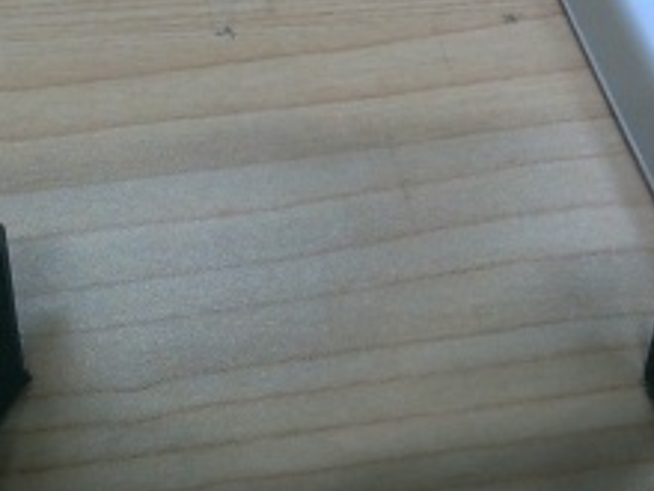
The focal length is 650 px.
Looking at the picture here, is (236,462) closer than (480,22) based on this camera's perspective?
Yes

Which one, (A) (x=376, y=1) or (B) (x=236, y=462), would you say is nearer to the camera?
(B) (x=236, y=462)

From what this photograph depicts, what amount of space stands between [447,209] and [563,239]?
0.76 inches

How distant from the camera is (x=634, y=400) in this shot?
0.099 meters

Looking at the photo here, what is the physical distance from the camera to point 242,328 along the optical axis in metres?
0.098

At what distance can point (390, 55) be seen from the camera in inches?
4.76

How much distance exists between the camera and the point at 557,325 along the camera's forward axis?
10.2 cm

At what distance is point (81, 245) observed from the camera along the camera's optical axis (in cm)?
10.1

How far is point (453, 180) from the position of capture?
111 mm

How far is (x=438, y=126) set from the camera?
0.116 m

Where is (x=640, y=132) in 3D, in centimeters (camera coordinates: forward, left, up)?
(11.8, -5.5, 2.0)

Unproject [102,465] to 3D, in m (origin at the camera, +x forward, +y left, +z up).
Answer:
(0.089, 0.032, -0.031)

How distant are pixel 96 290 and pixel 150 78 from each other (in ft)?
0.135

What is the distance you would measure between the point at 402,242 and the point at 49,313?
0.057 metres

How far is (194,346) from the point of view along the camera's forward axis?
0.317 feet

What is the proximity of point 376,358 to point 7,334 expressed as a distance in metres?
0.052

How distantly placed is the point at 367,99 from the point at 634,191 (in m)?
0.048

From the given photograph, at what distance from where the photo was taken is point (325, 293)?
0.333 feet

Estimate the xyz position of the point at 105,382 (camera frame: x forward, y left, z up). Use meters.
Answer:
(0.093, 0.033, -0.020)

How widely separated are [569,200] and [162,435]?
0.248 ft
